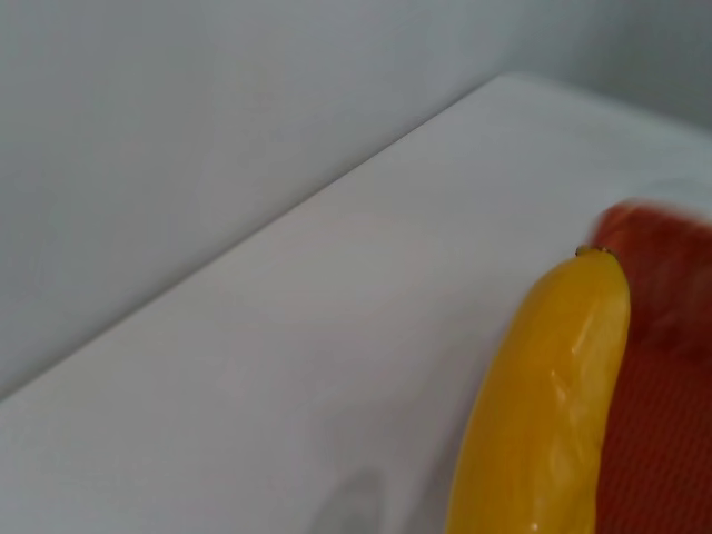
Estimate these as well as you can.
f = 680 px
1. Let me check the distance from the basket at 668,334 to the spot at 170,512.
377 mm
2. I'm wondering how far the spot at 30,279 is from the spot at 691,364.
465 mm
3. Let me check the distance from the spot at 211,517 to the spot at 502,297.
292 mm
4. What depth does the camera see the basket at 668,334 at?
517 mm
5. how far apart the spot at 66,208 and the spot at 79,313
87 mm
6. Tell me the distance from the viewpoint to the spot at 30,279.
423 mm
